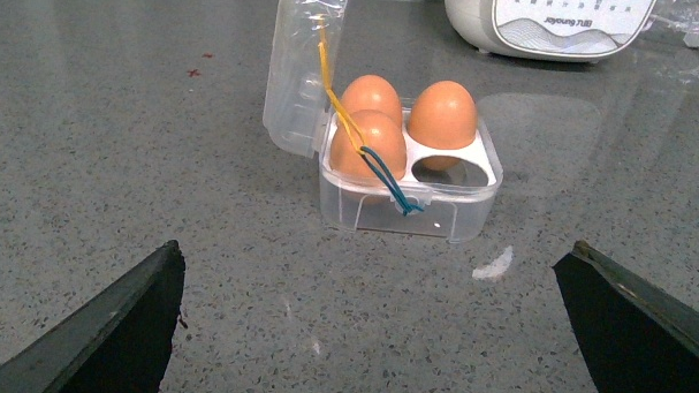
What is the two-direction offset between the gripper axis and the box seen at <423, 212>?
right: 0.040 m, then down: 0.073 m

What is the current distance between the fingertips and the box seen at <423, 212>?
around 0.143 m

